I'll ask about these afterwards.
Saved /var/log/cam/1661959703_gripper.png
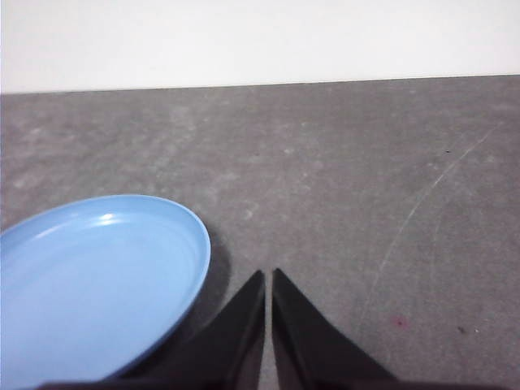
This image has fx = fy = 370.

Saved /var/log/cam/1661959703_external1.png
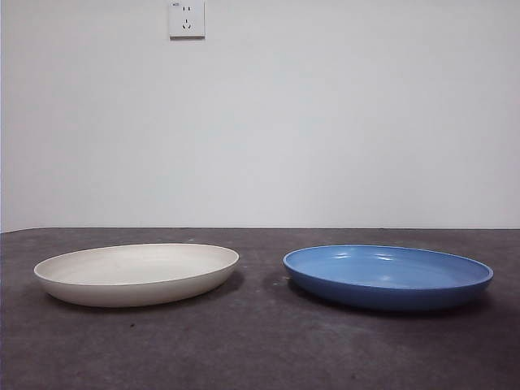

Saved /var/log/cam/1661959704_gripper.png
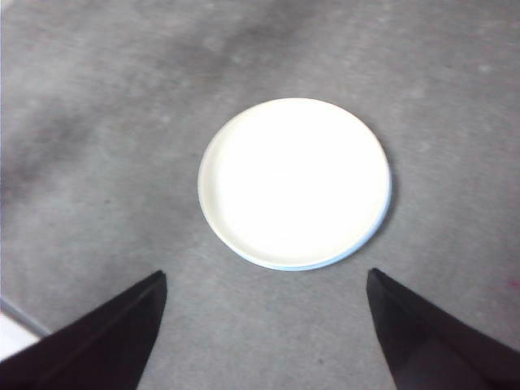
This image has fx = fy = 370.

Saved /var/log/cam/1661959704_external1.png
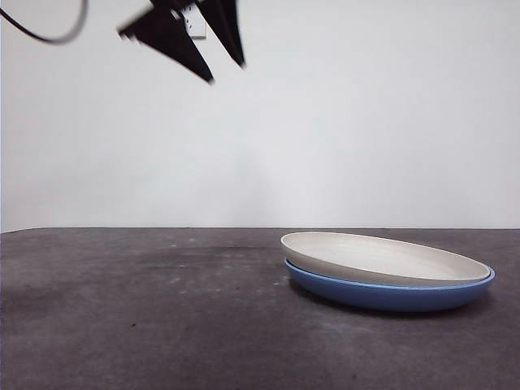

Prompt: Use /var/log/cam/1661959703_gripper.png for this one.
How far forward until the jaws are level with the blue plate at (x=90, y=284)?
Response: Around 14.1 centimetres forward.

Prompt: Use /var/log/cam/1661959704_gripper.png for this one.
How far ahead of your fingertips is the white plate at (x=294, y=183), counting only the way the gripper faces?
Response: 29.6 centimetres or so.

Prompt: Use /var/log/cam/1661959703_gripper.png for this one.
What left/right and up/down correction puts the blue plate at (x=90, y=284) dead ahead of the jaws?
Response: Go 13.9 centimetres to the left and 10.0 centimetres down.

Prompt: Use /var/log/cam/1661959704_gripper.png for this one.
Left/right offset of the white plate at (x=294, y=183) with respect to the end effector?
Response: Approximately 3.2 centimetres to the right.

